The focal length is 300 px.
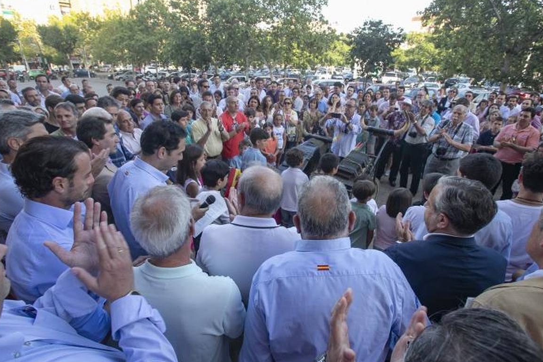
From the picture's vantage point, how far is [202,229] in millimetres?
2537

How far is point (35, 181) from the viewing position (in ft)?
5.87

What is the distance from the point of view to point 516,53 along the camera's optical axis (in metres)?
12.2

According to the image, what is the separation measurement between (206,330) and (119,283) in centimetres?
52

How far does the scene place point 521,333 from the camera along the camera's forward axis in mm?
668

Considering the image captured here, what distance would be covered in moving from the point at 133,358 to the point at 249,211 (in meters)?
1.09

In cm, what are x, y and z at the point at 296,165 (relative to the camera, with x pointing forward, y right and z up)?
(393, 33, 21)

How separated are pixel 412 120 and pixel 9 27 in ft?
154

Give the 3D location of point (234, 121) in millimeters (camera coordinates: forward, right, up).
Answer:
(5841, -729, 1184)

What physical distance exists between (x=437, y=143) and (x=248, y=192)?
4.55m

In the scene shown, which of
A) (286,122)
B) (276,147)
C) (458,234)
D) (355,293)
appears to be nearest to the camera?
(355,293)

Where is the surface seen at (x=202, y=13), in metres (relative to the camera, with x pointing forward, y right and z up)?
(18.35, -4.31, 10.51)

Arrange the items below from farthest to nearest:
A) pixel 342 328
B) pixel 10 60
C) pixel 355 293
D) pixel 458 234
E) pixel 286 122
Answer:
1. pixel 10 60
2. pixel 286 122
3. pixel 458 234
4. pixel 355 293
5. pixel 342 328

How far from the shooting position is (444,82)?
22.1 meters

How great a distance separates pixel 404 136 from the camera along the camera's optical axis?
21.7ft

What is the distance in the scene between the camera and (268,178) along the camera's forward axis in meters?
2.01

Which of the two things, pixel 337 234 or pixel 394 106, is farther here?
pixel 394 106

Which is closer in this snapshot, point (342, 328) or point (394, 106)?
point (342, 328)

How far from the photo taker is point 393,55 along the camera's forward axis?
1818 cm

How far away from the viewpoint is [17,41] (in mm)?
37804

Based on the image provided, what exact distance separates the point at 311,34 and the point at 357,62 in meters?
3.47

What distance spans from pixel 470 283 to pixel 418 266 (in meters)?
0.28

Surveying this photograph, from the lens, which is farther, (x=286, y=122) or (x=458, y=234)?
(x=286, y=122)
